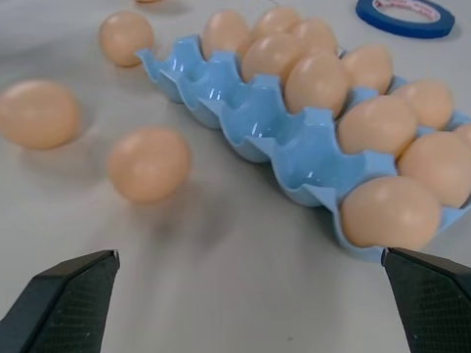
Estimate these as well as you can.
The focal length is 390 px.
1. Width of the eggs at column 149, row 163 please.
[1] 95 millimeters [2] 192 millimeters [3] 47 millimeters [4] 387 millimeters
3
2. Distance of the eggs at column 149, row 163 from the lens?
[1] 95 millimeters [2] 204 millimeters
2
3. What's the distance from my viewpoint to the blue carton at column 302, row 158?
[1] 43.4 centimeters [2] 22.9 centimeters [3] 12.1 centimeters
2
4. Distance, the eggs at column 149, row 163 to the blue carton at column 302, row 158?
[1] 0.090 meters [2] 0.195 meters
1
